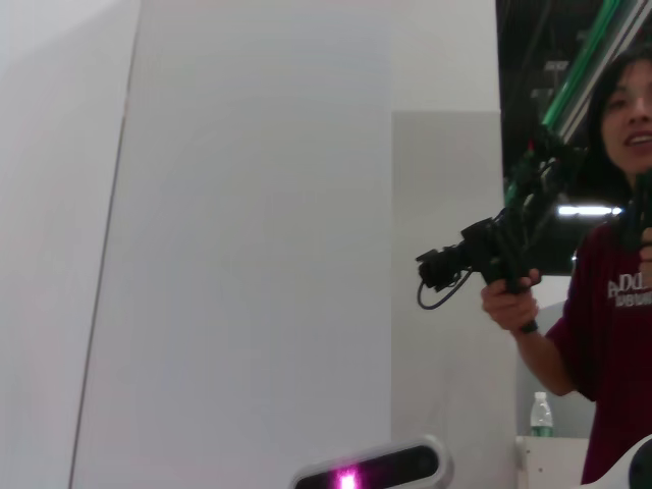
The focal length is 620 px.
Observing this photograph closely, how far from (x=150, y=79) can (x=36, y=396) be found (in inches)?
19.10

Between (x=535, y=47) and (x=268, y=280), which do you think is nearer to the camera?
(x=268, y=280)

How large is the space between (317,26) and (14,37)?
1.502 ft

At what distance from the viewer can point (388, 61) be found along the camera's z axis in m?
0.961

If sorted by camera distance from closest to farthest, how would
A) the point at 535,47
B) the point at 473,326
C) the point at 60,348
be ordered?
the point at 60,348, the point at 473,326, the point at 535,47

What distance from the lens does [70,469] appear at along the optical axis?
77.5 cm

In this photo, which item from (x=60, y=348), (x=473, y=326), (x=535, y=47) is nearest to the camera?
(x=60, y=348)

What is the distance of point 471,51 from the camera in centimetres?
222.2

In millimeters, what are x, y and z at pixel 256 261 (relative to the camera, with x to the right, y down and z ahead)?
(-87, 19, 856)

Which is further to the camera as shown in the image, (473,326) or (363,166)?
(473,326)

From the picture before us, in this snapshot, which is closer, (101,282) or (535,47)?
(101,282)

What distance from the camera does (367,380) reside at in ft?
2.668

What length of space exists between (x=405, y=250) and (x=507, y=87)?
198.50 inches

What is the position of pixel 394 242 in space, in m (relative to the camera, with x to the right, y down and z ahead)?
(0.244, -0.016, 2.002)

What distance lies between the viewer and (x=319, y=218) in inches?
34.51

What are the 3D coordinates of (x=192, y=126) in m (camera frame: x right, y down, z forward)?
(-0.187, -0.178, 0.915)

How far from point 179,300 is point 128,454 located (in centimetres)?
20.3

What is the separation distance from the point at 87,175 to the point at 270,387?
36.7cm

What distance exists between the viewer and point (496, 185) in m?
2.054

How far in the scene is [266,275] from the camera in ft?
2.789

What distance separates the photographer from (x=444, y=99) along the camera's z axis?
2156mm

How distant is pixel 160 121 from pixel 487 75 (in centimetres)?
156.4

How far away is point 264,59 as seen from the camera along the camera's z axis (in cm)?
95.1
